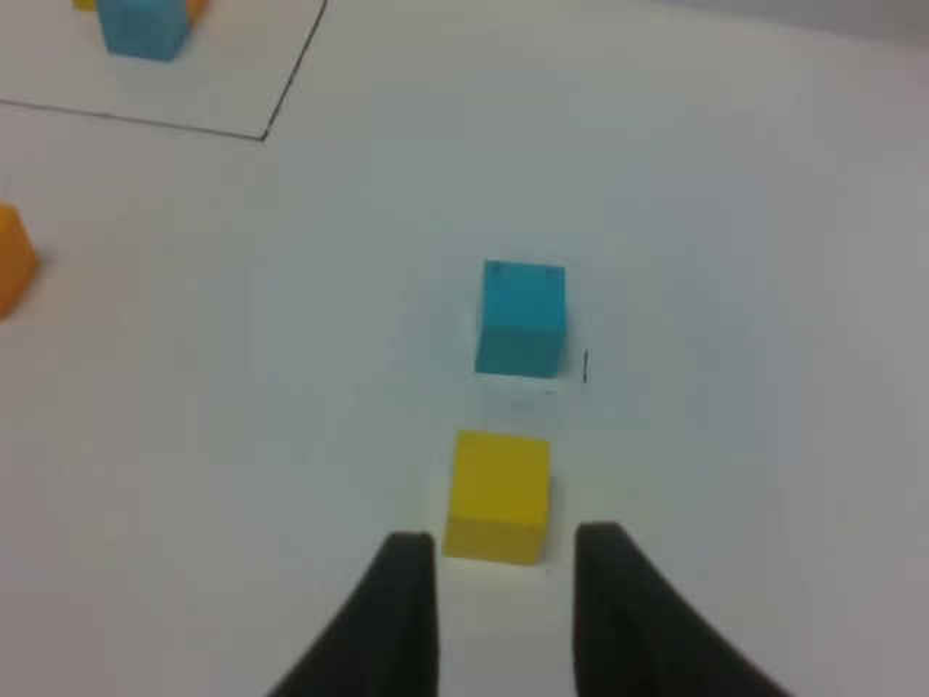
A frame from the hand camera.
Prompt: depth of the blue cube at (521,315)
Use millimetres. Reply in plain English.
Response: Judging by eye, the blue cube at (521,315) is 411 mm from the camera.

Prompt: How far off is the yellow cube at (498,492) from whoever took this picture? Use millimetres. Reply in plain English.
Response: The distance between the lens and the yellow cube at (498,492) is 356 mm.

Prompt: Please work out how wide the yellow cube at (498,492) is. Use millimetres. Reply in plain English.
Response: Measured across, the yellow cube at (498,492) comes to 39 mm.

